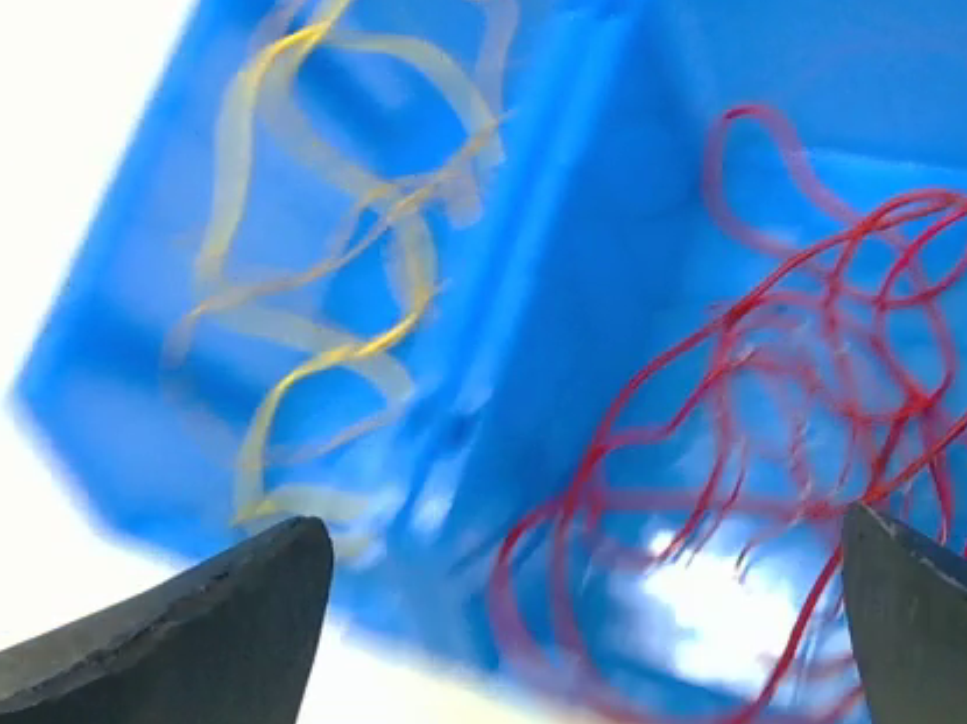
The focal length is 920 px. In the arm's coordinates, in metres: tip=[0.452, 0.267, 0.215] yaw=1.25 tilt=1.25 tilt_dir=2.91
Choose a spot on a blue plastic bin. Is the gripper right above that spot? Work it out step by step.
Blue plastic bin: at (140, 436)
Going straight down, the gripper lands at: (739, 653)
Gap right in the image ~ -0.200 m
Gap up in the image ~ 0.076 m
Image right, in the arm's axes = (cos(yaw), sin(yaw)) = (cos(1.25), sin(1.25)) = (0.315, 0.949)
Image up, in the arm's axes = (-sin(yaw), cos(yaw)) = (-0.949, 0.315)
Move = gap right * image right + gap up * image up = -0.200 * (0.315, 0.949) + 0.076 * (-0.949, 0.315) = (-0.135, -0.166) m
Goal = tip + move = (0.452, 0.267) + (-0.135, -0.166) = (0.317, 0.101) m
Distance to move = sqrt((-0.135)**2 + (-0.166)**2) = 0.214 m
Lined up (within 0.02 m)? 0.214 >= 0.02, so no
